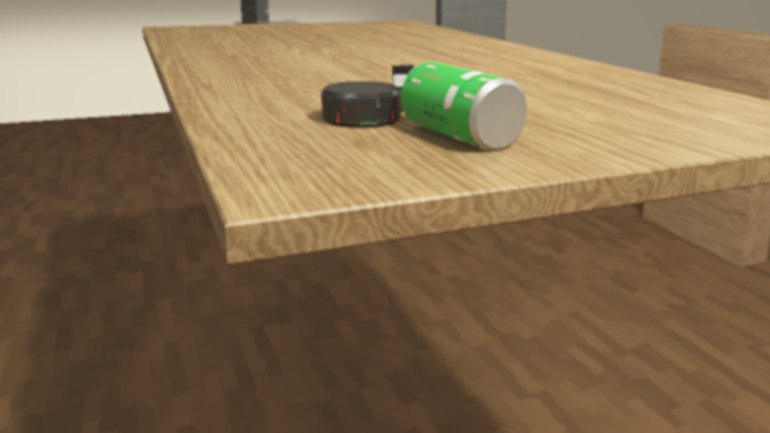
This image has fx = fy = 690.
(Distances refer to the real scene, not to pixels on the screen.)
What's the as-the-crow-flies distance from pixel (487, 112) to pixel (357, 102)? About 14.9 centimetres.
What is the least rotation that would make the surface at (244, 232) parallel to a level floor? About 89°.
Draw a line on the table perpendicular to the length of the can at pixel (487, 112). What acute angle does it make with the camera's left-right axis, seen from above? About 30°.
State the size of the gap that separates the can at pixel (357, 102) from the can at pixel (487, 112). About 1.2 centimetres.
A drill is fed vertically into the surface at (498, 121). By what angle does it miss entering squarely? About 90°.
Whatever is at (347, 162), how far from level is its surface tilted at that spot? About 0°.
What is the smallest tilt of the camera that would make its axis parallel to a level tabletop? About 21°.
